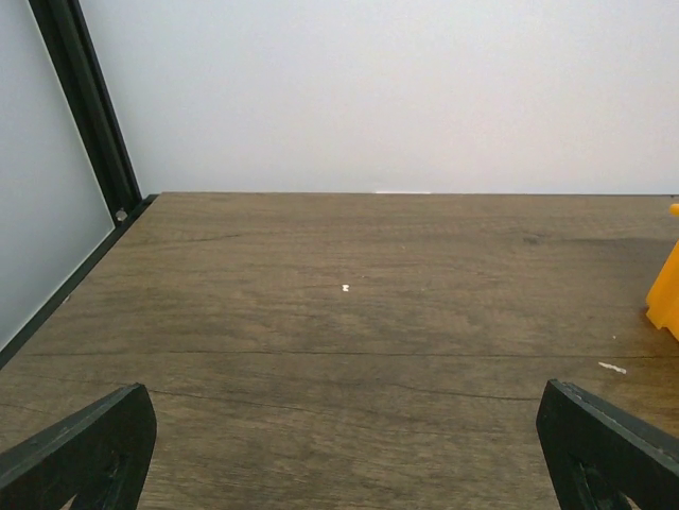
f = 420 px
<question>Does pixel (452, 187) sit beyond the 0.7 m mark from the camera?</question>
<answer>No.</answer>
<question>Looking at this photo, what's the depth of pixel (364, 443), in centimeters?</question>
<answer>Approximately 21.6 cm.</answer>
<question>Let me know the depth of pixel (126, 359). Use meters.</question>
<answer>Approximately 0.267 m.</answer>
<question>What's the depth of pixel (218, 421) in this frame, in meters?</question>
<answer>Approximately 0.229 m.</answer>
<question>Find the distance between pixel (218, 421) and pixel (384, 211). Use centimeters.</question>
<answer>Approximately 26.2 cm.</answer>
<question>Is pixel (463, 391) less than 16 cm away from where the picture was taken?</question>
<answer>No.</answer>
